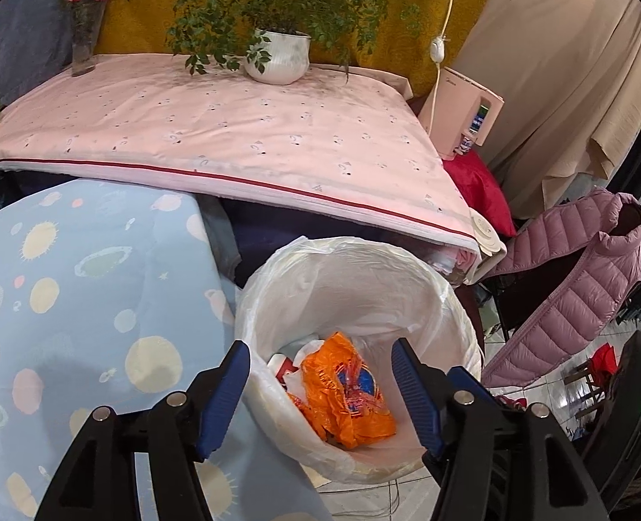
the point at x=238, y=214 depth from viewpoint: 55.3 centimetres
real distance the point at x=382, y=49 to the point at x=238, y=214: 67.1 centimetres
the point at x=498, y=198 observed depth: 68.8 centimetres
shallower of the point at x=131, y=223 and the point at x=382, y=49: the point at x=131, y=223
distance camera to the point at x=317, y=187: 33.4 centimetres
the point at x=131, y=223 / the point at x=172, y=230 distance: 5.7 centimetres
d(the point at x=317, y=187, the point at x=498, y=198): 64.5 centimetres
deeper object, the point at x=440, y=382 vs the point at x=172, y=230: the point at x=172, y=230
